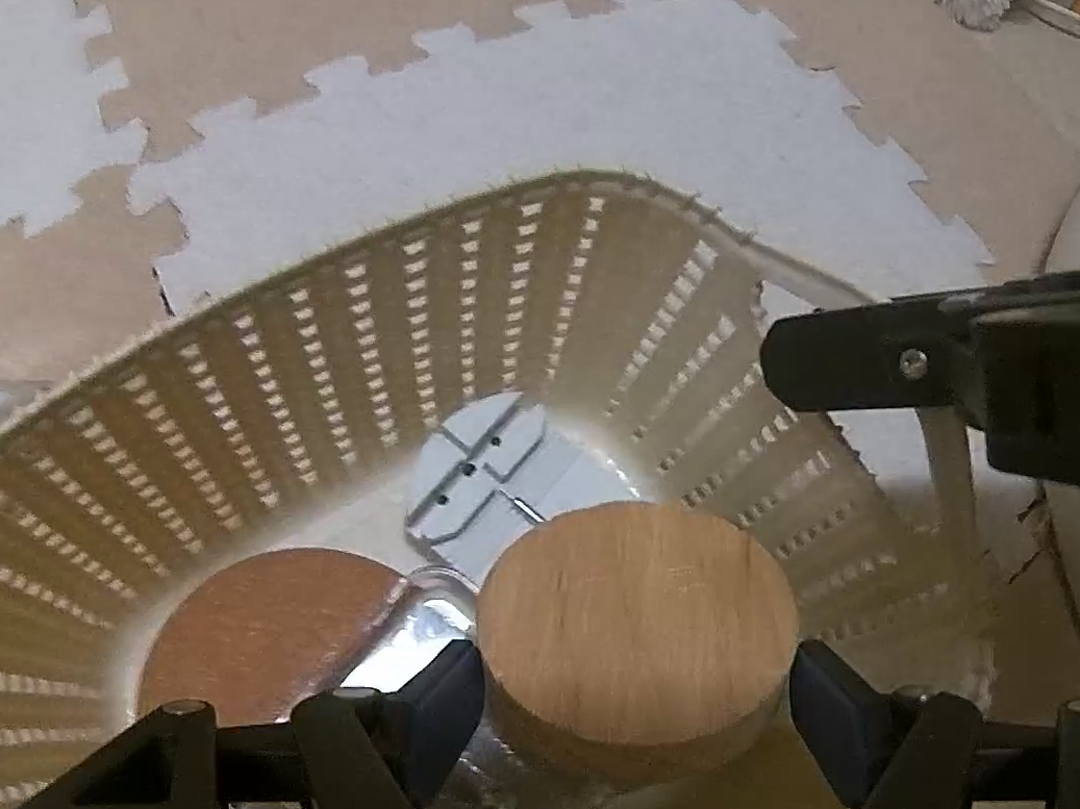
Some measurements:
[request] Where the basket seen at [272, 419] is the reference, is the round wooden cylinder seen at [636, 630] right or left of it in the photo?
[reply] Right.
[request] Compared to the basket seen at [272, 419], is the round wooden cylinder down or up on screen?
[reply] Down.
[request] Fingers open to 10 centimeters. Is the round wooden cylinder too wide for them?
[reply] No.
